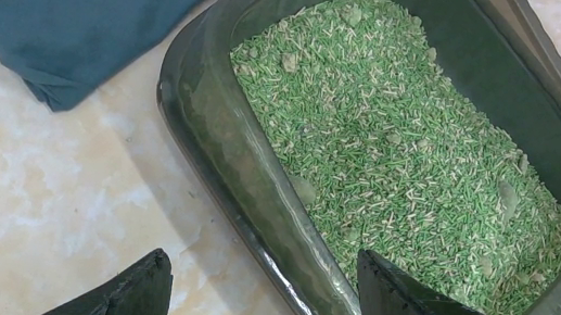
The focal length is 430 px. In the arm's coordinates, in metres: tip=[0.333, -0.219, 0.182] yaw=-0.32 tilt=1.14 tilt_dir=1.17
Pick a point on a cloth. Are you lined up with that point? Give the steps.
Cloth: at (74, 11)
Going straight down, the gripper lands at: (228, 291)
Gap right in the image ≈ -0.115 m
Gap up in the image ≈ 0.189 m
Image right, in the arm's axes = (cos(yaw), sin(yaw)) = (cos(-0.32), sin(-0.32)) = (0.949, -0.315)
Image up, in the arm's axes = (-sin(yaw), cos(yaw)) = (0.315, 0.949)
Move = gap right * image right + gap up * image up = -0.115 * (0.949, -0.315) + 0.189 * (0.315, 0.949) = (-0.050, 0.216) m
New position = tip + move = (0.333, -0.219) + (-0.050, 0.216) = (0.283, -0.003) m
Length of the move = sqrt((-0.050)^2 + 0.216^2) = 0.222 m
Lined up (within 0.02 m)? 0.222 >= 0.02, so no
